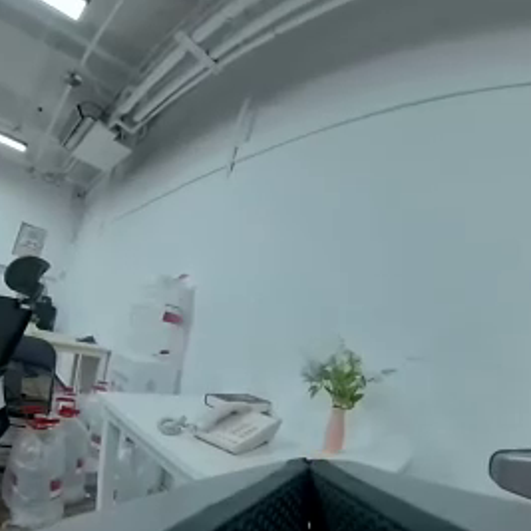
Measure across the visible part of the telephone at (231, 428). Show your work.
Physical span ~ 23.1 cm
Edges: (193, 428), (279, 428)
Span in pixels = 279 - 193 = 86 px
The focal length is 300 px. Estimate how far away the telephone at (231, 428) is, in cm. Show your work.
Depth = focal length * physical span / span in pixels = 300 * 23.1 / 86 = 80.6 cm
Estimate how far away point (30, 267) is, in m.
1.087
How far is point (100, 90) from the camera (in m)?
2.434
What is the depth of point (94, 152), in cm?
293.2
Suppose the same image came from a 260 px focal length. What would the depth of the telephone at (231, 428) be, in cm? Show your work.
Depth = focal length * physical span / span in pixels = 260 * 23.1 / 86 = 69.8 cm
